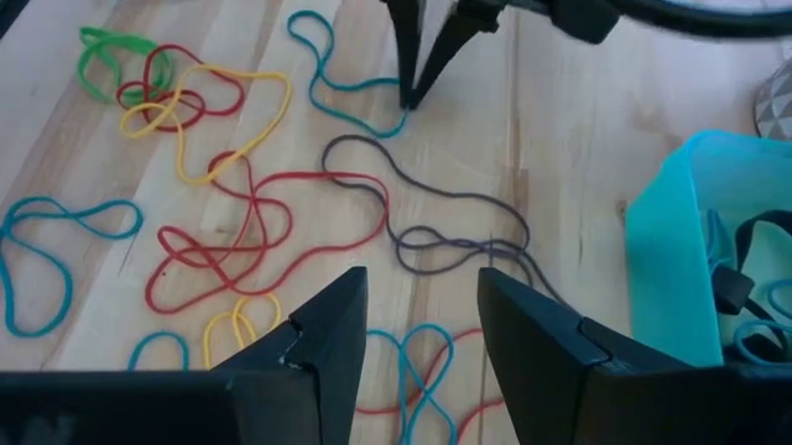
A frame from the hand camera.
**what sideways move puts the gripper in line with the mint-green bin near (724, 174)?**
17.6 cm to the right

